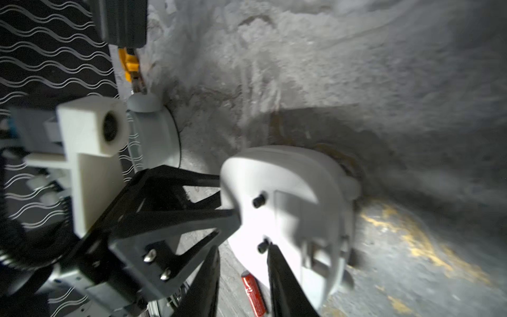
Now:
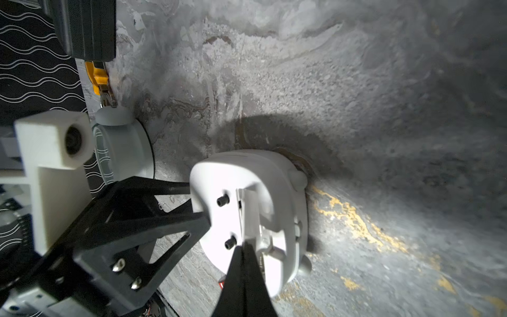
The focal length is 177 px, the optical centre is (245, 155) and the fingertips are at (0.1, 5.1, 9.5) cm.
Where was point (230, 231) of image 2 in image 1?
[263, 234]
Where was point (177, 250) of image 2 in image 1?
[206, 246]
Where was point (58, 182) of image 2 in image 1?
[95, 168]
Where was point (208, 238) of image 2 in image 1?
[237, 237]
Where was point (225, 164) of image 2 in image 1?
[264, 162]
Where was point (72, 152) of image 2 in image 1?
[109, 139]
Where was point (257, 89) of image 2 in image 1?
[301, 76]
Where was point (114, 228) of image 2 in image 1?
[147, 219]
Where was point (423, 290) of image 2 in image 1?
out of view
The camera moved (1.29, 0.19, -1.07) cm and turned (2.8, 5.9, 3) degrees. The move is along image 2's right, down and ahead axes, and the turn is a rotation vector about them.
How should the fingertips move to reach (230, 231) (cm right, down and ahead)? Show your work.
Match in image 1: (263, 234)
Lens distortion: small
Without the rotation = (263, 234) rotated by (-2.8, -5.9, -3) degrees = (249, 243)
Shift in x = 249 - 230 = 19 px
Pixels from centre = 249 - 245 = 4 px
Depth = (focal length * move right - pixels from centre * move ahead) / shift = (177 * 1.29 - 4 * (-1.07)) / 19 = (228.33 - (-4.28)) / 19 = 232.61 / 19 = 12.2 cm
Right of the camera ~ -1.1 cm
Down from the camera ~ 4.9 cm
From the fingertips = (right, down, depth) - fingertips = (-1.1, 4.9, 12.2) - (0.1, 5.1, 9.5) = (-1.2, -0.2, 2.7) cm
Between the fingers? no
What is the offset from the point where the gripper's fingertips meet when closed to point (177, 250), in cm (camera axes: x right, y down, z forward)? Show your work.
Match in image 1: (206, 246)
Lens distortion: small
Without the rotation = (206, 246) rotated by (-2.8, -5.9, -3) degrees = (190, 263)
Shift in x = 190 - 177 = 13 px
Pixels from centre = 190 - 245 = -55 px
Depth = (focal length * move right - pixels from centre * move ahead) / shift = (177 * 1.29 - (-55) * (-1.07)) / 13 = (228.33 - 58.85) / 13 = 169.48 / 13 = 13.0 cm
Right of the camera ~ -5.0 cm
Down from the camera ~ 6.5 cm
From the fingertips = (right, down, depth) - fingertips = (-5.0, 6.5, 13.0) - (0.1, 5.1, 9.5) = (-5.1, 1.4, 3.5) cm
Between the fingers? no
